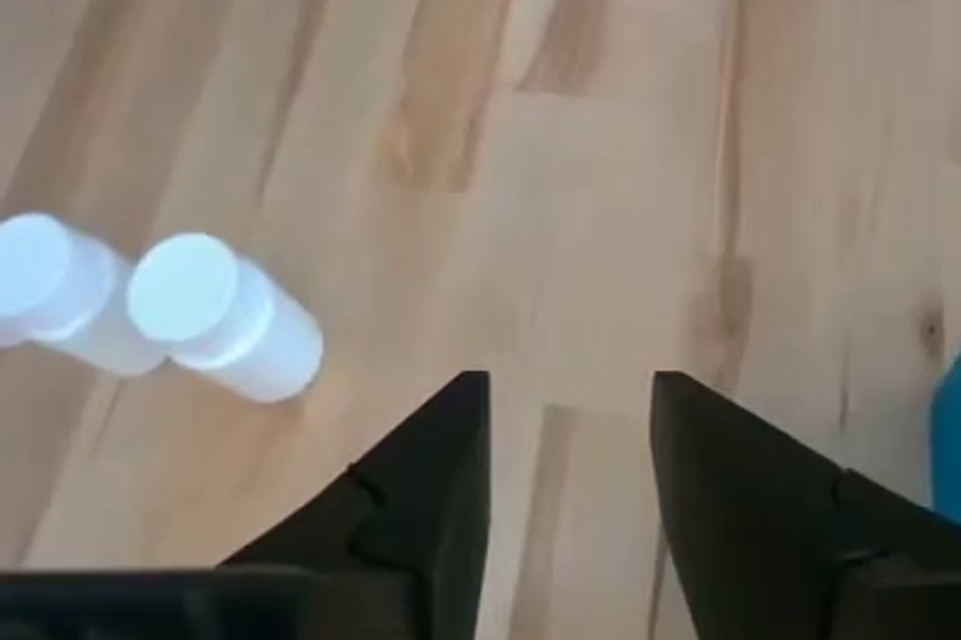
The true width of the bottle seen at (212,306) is 37 mm.
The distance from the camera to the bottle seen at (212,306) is 236 mm.
